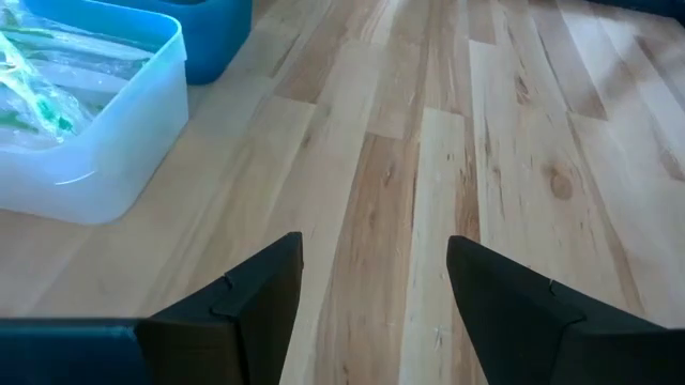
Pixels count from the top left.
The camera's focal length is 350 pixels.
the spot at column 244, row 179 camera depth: 22.7 centimeters
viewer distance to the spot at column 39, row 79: 16.8 centimeters
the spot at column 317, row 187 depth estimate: 23.0 centimeters
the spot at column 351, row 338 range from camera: 17.4 centimeters
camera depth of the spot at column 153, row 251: 18.9 centimeters
